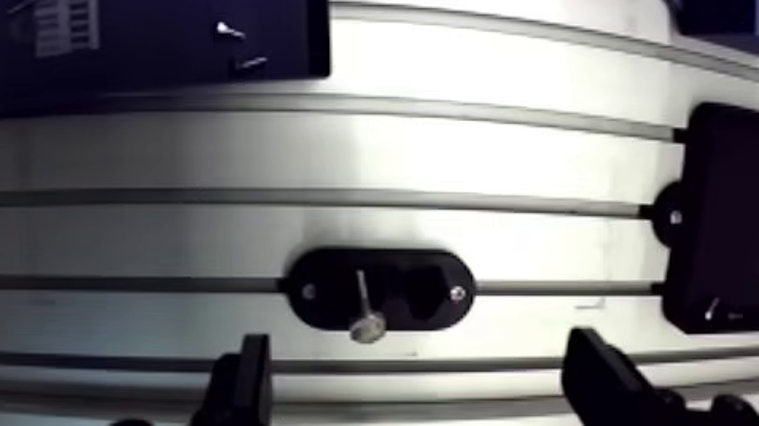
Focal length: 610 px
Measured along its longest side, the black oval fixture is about 106 mm.
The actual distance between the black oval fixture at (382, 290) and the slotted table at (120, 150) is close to 158 mm.
